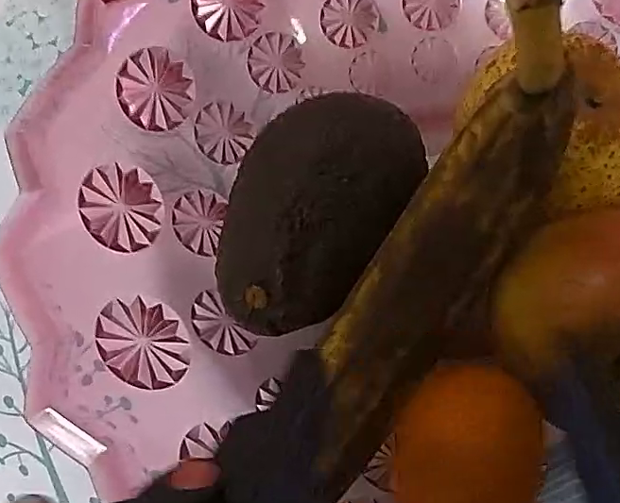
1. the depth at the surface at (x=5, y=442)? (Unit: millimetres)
I'd estimate 200 millimetres.
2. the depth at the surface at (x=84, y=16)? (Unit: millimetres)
I'd estimate 172 millimetres.
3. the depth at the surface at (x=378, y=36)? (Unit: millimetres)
I'd estimate 220 millimetres.
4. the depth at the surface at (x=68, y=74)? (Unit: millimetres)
I'd estimate 169 millimetres.
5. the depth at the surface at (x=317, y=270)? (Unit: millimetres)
I'd estimate 155 millimetres.
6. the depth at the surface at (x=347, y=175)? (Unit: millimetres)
I'd estimate 159 millimetres.
